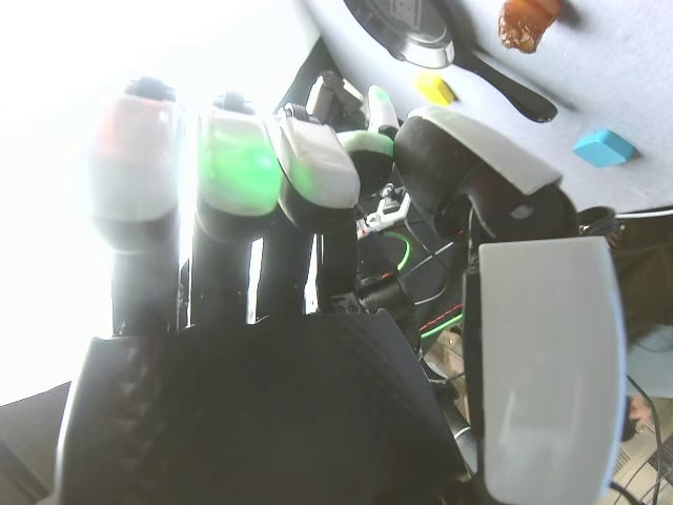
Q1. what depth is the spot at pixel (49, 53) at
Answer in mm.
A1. 480 millimetres

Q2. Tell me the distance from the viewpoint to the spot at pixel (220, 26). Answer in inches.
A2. 23.5 inches

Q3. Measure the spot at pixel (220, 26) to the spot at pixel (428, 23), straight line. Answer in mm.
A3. 442 millimetres

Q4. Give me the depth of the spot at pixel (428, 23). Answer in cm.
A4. 34.3 centimetres

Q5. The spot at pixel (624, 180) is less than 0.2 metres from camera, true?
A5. nope

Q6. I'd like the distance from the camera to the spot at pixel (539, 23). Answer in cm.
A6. 24.5 centimetres

